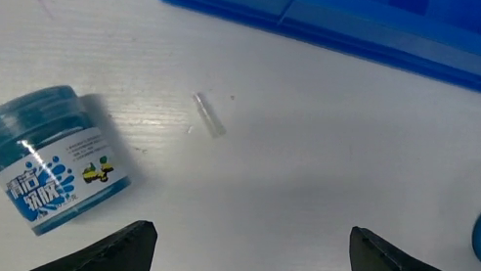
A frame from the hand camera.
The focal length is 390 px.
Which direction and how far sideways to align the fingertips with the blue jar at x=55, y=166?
Left: 4.3 inches
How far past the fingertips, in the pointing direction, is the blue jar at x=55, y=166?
About 2.3 inches
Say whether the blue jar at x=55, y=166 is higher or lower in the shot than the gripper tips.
Higher
